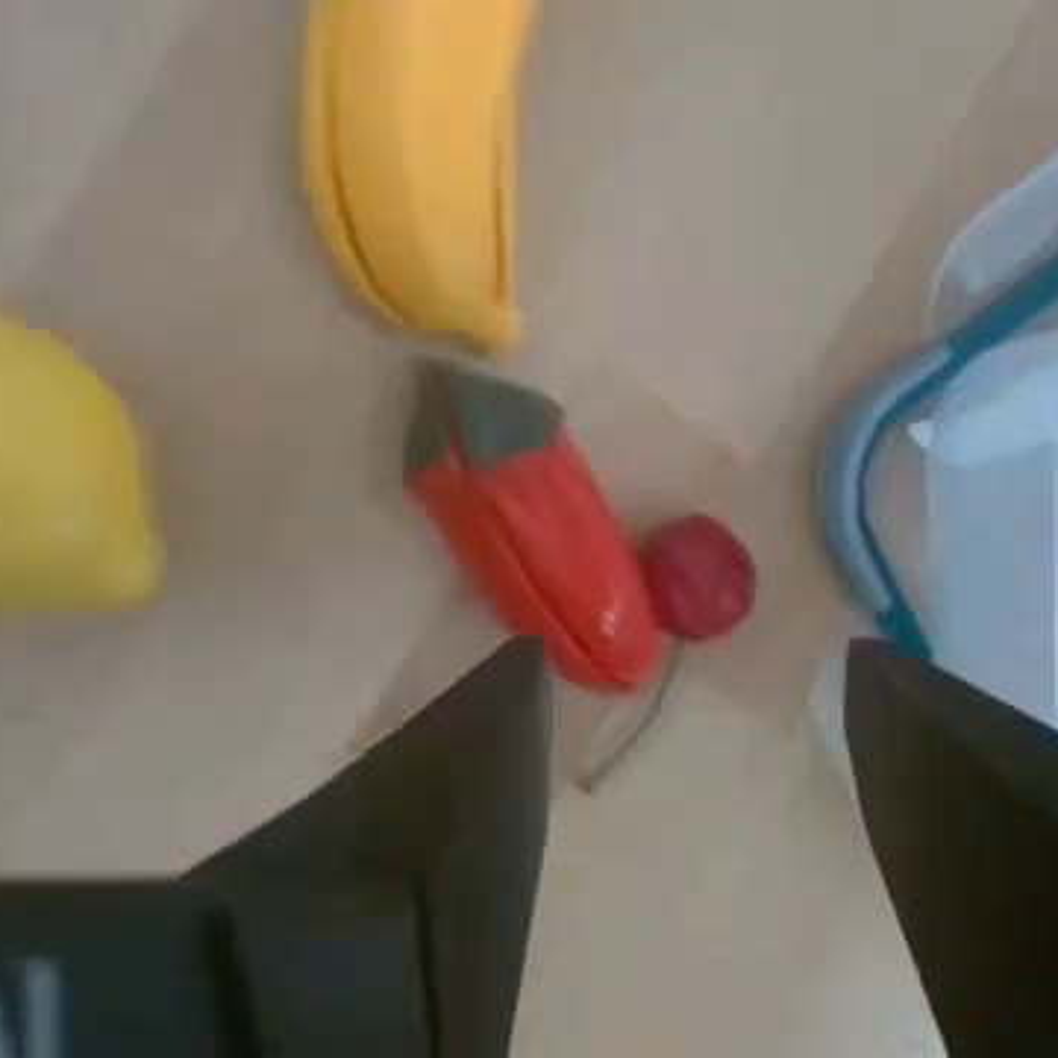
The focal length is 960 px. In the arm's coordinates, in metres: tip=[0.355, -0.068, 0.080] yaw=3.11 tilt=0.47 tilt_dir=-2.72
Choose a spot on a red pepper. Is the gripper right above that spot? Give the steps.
Red pepper: pixel (504, 483)
Going straight down, the gripper lands at: (486, 569)
Error right in the image ≈ 0.001 m
Error up in the image ≈ 0.016 m
Image right, in the arm's axes = (cos(yaw), sin(yaw)) = (cos(3.11), sin(3.11)) = (-1.000, 0.032)
Image up, in the arm's axes = (-sin(yaw), cos(yaw)) = (-0.032, -1.000)
Move = error right × image right + error up × image up = 0.001 × (-1.000, 0.032) + 0.016 × (-0.032, -1.000) = (-0.002, -0.016) m
Goal = tip + move = (0.355, -0.068) + (-0.002, -0.016) = (0.353, -0.084) m
Distance to move = √((-0.002)² + (-0.016)²) = 0.016 m
Lined up (within 0.02 m)? 0.016 < 0.02, so yes
